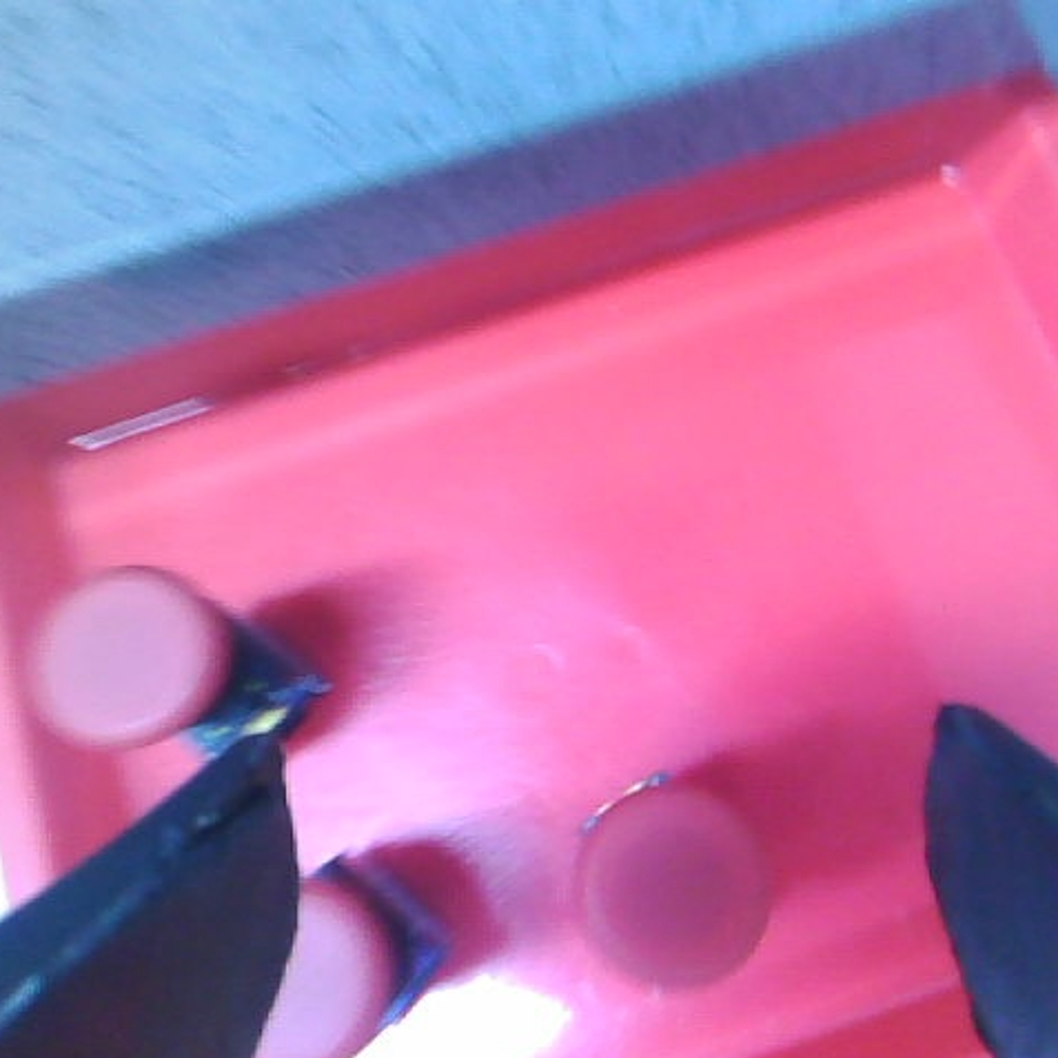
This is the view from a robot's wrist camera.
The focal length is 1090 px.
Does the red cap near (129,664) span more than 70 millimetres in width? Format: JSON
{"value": false}

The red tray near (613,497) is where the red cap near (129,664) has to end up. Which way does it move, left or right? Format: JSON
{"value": "right"}

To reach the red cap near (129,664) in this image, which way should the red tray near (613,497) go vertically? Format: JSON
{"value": "down"}

